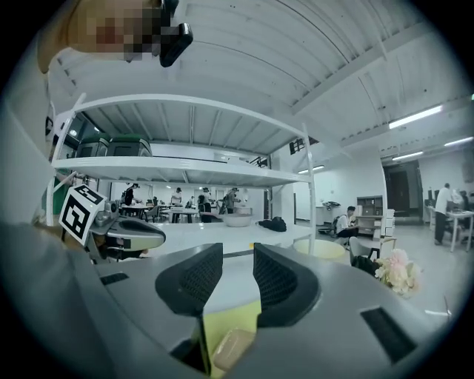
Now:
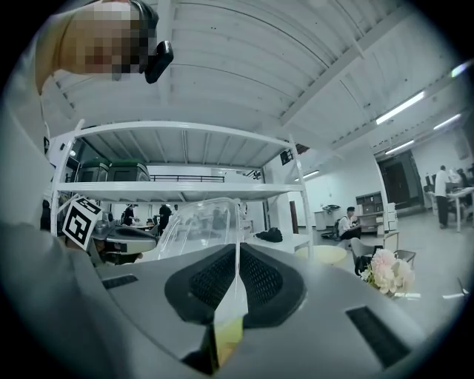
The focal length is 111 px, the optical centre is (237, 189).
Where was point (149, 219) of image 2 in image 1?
[149, 200]
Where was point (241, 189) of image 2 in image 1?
[249, 173]
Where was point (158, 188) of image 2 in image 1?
[160, 165]
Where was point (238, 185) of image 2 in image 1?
[246, 169]
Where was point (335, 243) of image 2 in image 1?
[332, 239]
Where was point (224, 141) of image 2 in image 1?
[234, 122]
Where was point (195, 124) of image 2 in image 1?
[205, 100]
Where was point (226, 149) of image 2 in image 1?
[235, 131]
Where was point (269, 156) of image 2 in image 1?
[278, 144]
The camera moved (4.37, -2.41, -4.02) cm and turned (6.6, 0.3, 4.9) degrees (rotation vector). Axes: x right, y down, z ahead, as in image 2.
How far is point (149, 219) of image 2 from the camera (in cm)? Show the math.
In image 1: (149, 200)
Lens distortion: too large to triangulate
Estimated depth ≈ 435.6 cm
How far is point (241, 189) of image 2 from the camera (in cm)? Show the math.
In image 1: (249, 173)
Lens distortion: small
With the camera's turn undone = (249, 173) rotated by (-6.6, -0.3, -4.9) degrees = (247, 185)
Disparity in x = 247 - 241 = 6 px, too small to triangulate
Estimated depth ≈ 68.4 cm
